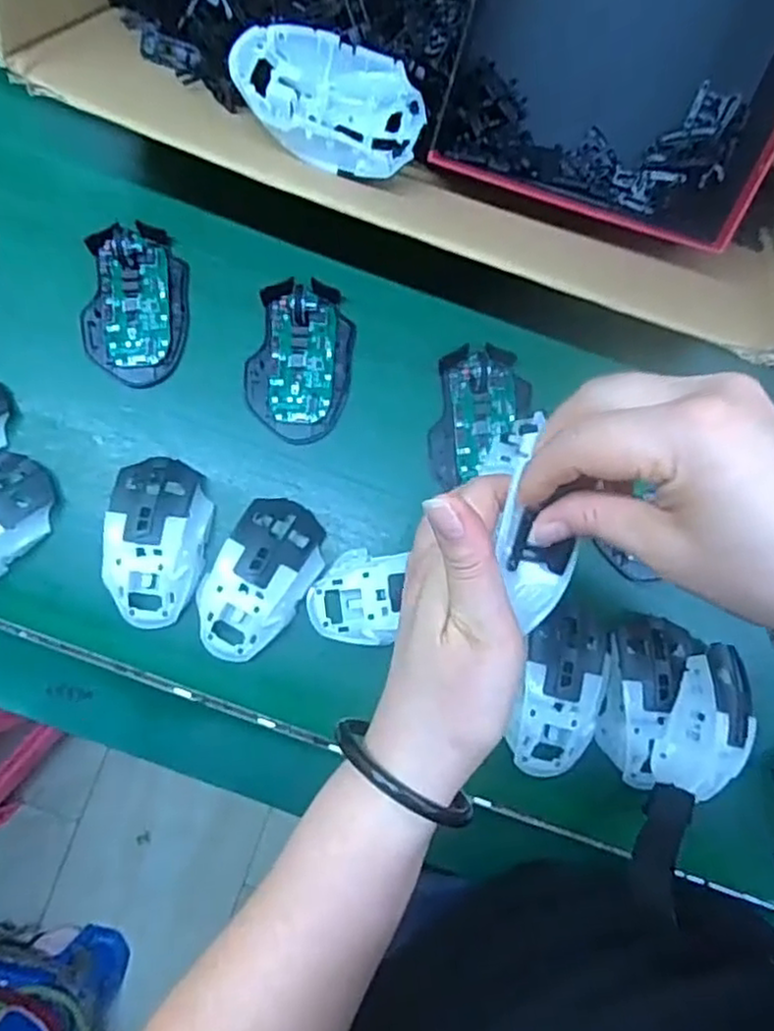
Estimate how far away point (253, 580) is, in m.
0.470
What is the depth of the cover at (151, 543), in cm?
48.7
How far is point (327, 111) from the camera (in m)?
0.404
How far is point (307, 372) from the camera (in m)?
0.503
